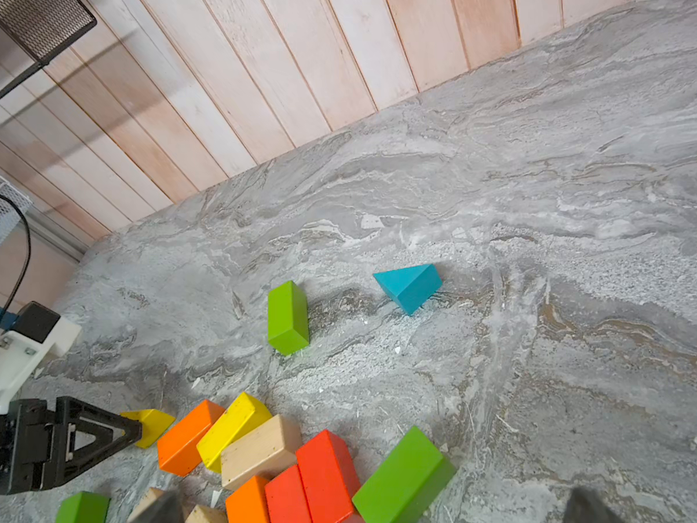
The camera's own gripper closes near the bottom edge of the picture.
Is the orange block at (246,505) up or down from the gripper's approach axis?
Shift down.
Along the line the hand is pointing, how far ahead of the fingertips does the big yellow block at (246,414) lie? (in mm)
191mm in the pointing direction.
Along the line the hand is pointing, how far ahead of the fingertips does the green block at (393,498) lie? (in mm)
99mm in the pointing direction.
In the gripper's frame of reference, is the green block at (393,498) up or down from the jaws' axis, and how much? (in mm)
It's 125mm down in the gripper's frame.
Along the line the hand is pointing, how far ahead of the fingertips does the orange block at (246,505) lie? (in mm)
125mm in the pointing direction.
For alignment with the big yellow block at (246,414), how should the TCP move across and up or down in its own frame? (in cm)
Move 11.4cm to the left and 14.8cm down.
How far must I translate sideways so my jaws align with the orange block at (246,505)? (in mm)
Probably 96mm to the left.
